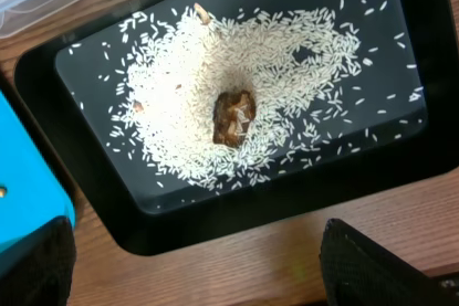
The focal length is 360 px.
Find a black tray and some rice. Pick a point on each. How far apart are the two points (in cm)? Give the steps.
Black tray: at (421, 146), depth ≈ 26.8 cm
Rice: at (288, 52), depth ≈ 25.6 cm
Difference in the image plane ≈ 12.5 cm
Depth difference = 26.8 − 25.6 = 1.2 cm
Total distance = √(difference in the image plane² + depth difference²) = √(12.5² + 1.2²) = 12.6 cm
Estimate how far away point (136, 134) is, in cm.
29.5
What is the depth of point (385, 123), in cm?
27.1
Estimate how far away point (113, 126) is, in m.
0.294
